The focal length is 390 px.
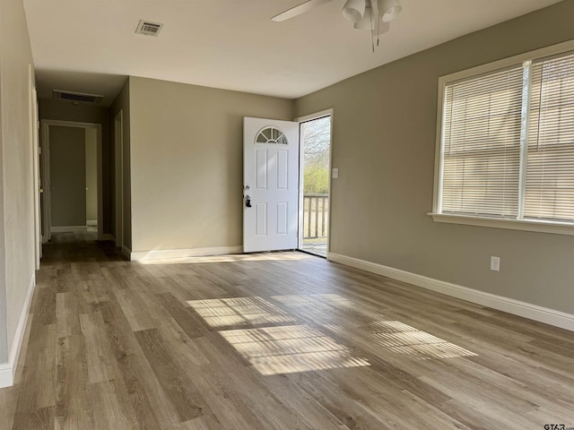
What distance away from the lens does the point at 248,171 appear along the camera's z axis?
5.97 meters

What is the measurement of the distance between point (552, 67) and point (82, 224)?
870cm

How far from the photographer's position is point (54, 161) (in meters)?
8.31

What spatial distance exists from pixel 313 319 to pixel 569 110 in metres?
2.47

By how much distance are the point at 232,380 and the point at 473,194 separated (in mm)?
2743

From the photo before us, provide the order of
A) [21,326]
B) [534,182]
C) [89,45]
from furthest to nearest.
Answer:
1. [89,45]
2. [534,182]
3. [21,326]

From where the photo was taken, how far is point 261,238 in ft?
20.1

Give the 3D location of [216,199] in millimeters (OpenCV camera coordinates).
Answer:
(-1057, -236, 5922)

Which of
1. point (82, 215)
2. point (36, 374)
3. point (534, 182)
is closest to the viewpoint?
point (36, 374)

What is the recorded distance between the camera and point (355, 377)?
212cm

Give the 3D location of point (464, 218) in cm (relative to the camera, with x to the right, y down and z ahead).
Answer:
(163, 3, 363)

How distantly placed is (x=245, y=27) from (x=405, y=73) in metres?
1.81

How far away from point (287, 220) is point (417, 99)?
2909 mm

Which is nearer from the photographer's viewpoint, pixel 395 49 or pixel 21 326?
pixel 21 326

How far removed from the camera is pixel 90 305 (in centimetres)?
334

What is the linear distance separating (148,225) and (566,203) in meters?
4.71

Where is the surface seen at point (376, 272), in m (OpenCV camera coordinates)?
(1.06, 0.69, 4.69)

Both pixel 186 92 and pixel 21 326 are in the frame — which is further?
pixel 186 92

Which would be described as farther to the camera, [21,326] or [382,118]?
[382,118]

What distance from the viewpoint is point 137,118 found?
17.3ft

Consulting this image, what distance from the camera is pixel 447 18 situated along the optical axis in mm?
3260

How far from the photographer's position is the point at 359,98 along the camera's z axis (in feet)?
16.2

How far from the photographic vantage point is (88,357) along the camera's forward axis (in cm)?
232
